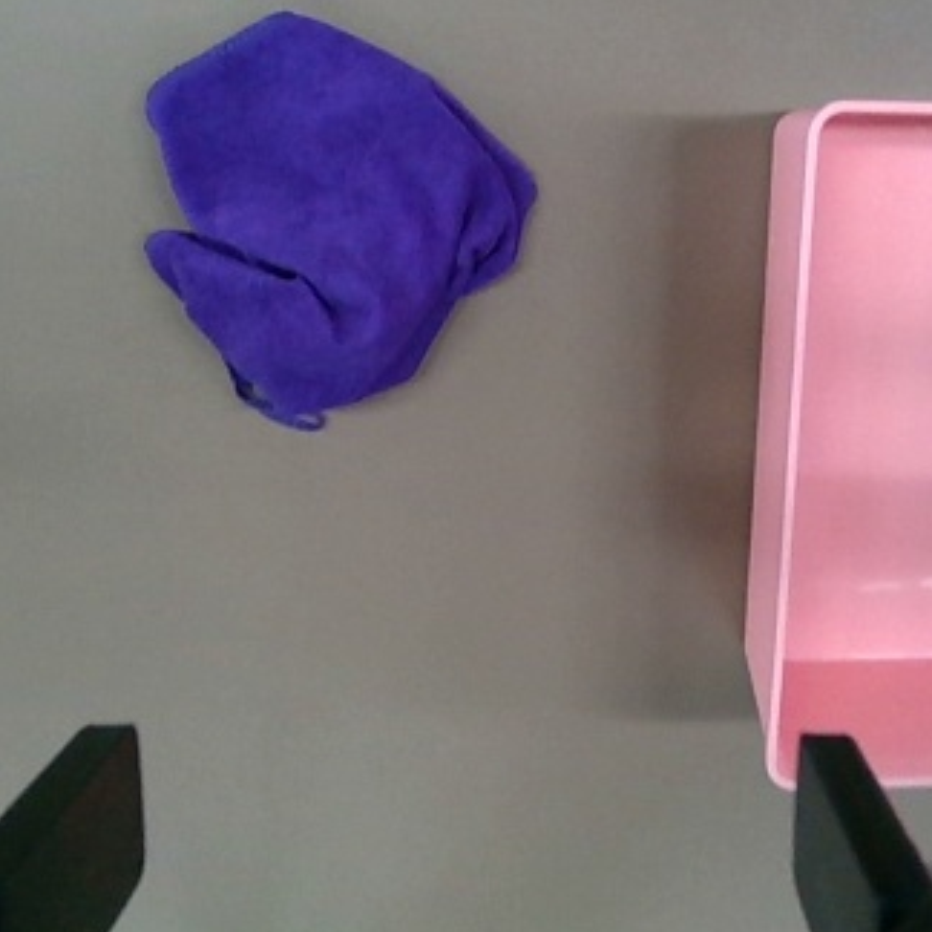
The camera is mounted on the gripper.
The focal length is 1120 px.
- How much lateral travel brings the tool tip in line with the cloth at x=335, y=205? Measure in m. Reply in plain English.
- Roughly 0.089 m to the left for the cloth at x=335, y=205.
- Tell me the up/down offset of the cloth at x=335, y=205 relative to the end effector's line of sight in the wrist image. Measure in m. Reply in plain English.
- I'd say 0.085 m up.
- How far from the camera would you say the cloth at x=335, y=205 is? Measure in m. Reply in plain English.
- 0.529 m, roughly.
